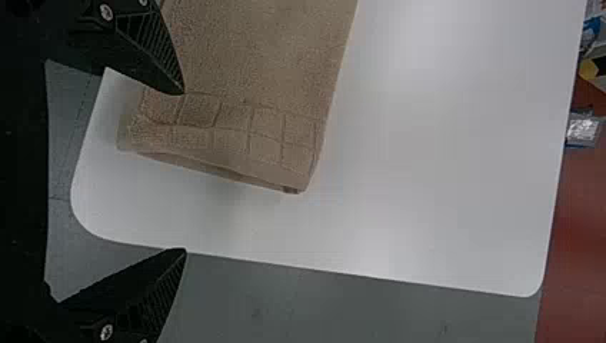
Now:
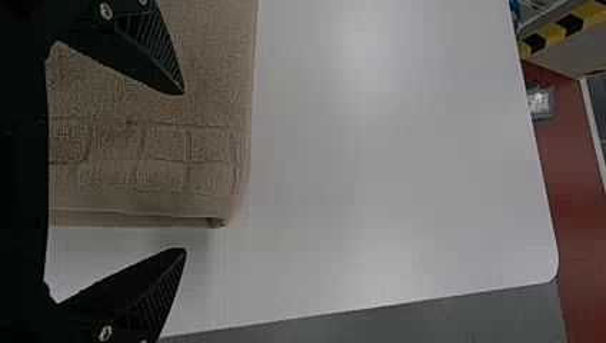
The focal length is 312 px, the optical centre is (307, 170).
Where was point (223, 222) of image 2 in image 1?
[297, 191]
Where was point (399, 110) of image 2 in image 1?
[447, 127]
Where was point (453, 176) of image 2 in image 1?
[476, 192]
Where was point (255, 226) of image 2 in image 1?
[313, 197]
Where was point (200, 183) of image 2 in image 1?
[289, 161]
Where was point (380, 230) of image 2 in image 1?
[405, 222]
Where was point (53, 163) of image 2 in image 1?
[191, 126]
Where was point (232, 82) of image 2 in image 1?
[324, 83]
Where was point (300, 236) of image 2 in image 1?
[344, 212]
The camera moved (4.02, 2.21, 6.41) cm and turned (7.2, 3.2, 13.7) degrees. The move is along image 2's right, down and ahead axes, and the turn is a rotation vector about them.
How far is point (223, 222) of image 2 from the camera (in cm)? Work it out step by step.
Same point in image 1: (297, 191)
Lens distortion: small
Corrected for the turn = (297, 191) rotated by (-7.2, -3.2, -13.7) degrees = (289, 235)
Shift in x = 289 - 223 = 66 px
Pixels from centre = 289 - 307 = -18 px
Depth = (focal length * move right - pixels from centre * move ahead) / shift = (312 * 4.02 - (-18) * 6.41) / 66 = (1254.24 - (-115.38)) / 66 = 1369.62 / 66 = 20.8 cm
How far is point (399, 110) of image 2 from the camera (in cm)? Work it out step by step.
Same point in image 1: (447, 127)
Lens distortion: small
Corrected for the turn = (447, 127) rotated by (-7.2, -3.2, -13.7) degrees = (416, 138)
Shift in y = 138 - 110 = 28 px
Pixels from centre = 138 - 170 = -32 px
Depth = (focal length * move down - pixels from centre * move ahead) / shift = (312 * 2.21 - (-32) * 6.41) / 28 = (689.52 - (-205.12)) / 28 = 894.64 / 28 = 32.0 cm
